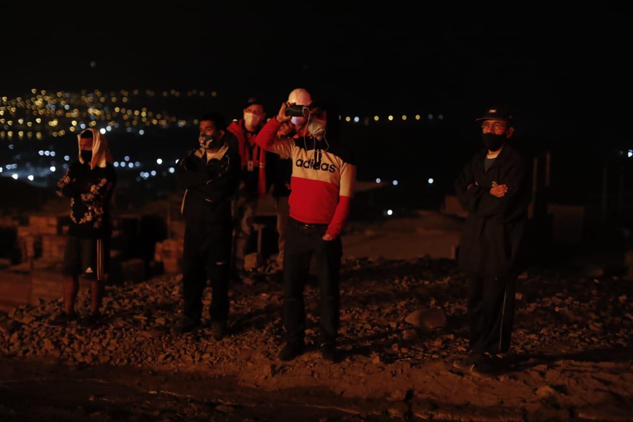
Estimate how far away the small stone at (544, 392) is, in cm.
443.0
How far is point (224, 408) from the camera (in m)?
4.60
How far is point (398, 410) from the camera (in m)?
4.37
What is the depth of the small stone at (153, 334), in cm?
614.5
